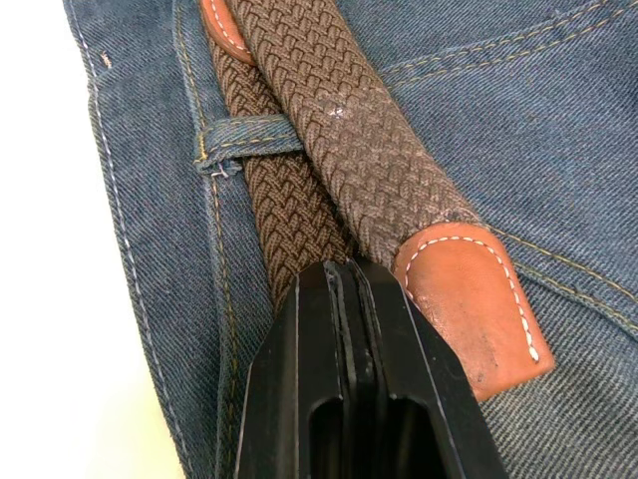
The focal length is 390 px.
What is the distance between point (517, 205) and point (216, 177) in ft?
0.271

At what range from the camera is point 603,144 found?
0.355ft

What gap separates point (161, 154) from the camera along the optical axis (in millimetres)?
116

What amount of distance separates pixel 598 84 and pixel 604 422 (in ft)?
0.303

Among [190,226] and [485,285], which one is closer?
[485,285]

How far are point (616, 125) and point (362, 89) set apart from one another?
0.073 meters

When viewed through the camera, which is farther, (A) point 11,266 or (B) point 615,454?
(A) point 11,266

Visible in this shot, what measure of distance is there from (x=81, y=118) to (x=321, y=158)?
92 mm

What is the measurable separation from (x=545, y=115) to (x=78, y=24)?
0.158 m

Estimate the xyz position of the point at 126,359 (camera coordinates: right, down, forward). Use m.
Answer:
(-0.052, 0.033, 0.104)

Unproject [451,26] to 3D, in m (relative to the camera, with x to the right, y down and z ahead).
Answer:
(0.042, -0.066, 0.123)

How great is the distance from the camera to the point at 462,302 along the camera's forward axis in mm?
84

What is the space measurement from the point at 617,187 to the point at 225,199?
0.106 metres

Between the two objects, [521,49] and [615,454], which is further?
[521,49]

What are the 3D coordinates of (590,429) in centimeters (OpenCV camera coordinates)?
(6.0, 4.3, 8.5)

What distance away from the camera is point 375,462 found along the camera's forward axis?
0.063 metres

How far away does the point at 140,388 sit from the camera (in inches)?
3.95

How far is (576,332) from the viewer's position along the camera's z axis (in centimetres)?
9.1

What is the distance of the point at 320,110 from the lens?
4.07 inches

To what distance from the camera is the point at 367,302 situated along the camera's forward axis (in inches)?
2.84

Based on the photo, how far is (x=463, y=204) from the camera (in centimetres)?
9.4
